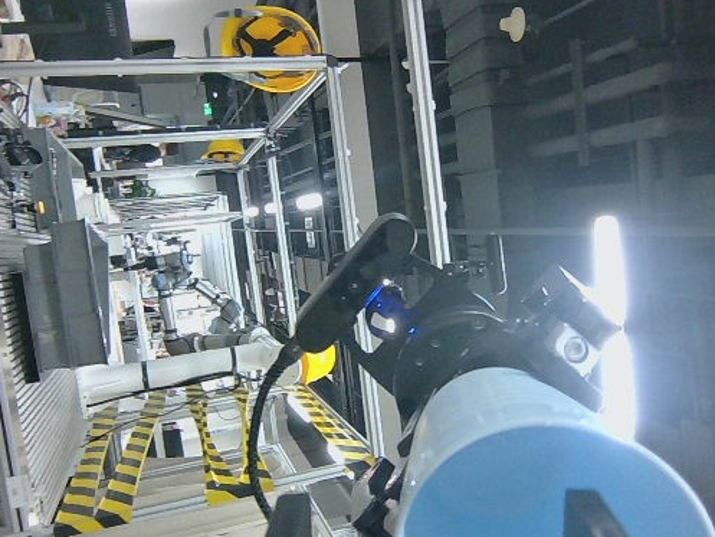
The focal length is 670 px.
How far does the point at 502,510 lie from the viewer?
0.642 feet

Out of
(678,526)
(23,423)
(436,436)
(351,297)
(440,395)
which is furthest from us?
(23,423)

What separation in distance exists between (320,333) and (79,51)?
81.53 inches

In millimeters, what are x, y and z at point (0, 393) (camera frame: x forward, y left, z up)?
(1594, 835, -294)

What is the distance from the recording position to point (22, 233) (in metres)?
1.88

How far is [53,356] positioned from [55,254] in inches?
10.56

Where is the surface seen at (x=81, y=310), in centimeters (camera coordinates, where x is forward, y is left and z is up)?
(179.3, 72.8, -11.1)

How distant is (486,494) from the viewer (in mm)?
196

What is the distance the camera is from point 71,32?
208.6 cm

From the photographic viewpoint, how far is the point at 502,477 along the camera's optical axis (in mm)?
193

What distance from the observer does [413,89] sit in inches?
53.03

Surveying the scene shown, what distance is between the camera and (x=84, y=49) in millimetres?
2124

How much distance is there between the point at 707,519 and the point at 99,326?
181.0cm

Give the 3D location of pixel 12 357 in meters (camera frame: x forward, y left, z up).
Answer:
(1.677, 0.850, -0.221)

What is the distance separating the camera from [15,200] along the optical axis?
1.88 meters

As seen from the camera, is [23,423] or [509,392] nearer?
[509,392]

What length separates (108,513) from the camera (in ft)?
5.44

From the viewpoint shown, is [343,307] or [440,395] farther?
[343,307]

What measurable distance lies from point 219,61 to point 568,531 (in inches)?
69.16

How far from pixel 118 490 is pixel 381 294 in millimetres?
1655

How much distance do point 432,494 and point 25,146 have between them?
6.417 feet

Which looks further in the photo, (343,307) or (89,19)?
(89,19)

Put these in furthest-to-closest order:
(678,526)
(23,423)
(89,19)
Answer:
(89,19), (23,423), (678,526)
